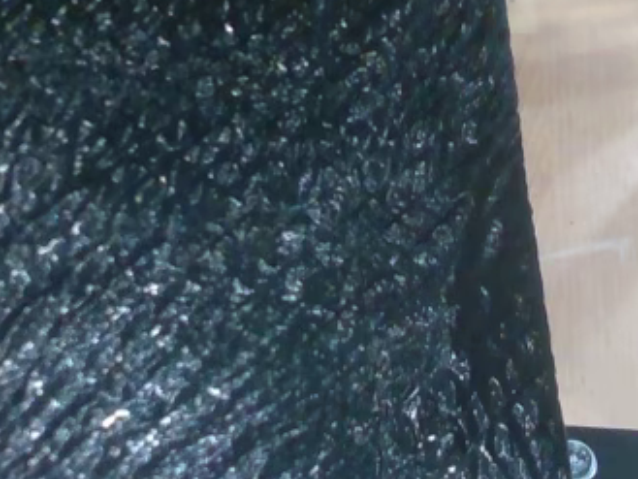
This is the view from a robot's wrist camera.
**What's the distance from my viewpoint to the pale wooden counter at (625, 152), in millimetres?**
Roughly 433 mm from the viewpoint.

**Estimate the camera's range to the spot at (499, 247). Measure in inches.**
It's roughly 11.7 in from the lens.

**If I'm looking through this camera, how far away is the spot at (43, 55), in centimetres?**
Roughly 31.3 cm from the viewpoint.

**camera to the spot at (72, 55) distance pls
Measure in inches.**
Estimated at 12.4 in.

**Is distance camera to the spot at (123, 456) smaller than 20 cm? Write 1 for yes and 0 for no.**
0

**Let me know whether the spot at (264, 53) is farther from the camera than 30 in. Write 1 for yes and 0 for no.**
0

